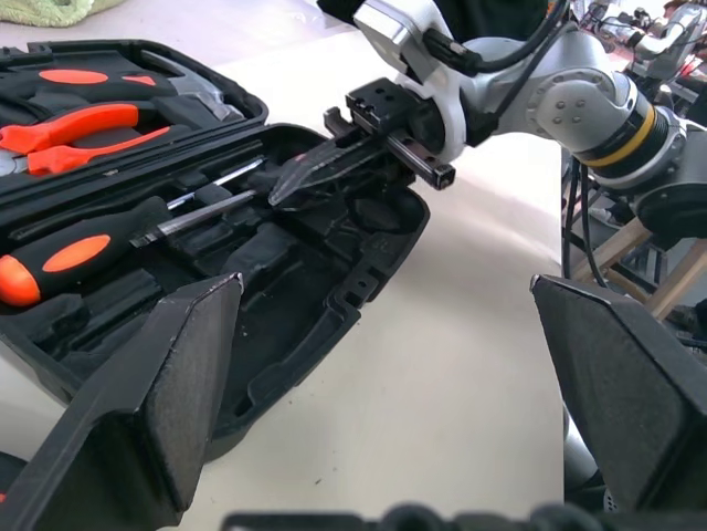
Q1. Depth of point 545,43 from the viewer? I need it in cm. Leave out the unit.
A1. 23.8

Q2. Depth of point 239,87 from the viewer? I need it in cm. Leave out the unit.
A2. 33.5

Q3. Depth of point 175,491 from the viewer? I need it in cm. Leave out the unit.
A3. 6.6

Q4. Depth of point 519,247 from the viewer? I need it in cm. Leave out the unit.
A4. 36.6

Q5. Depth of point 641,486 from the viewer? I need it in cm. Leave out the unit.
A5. 6.6

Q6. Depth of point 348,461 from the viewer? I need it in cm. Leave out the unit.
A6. 18.2

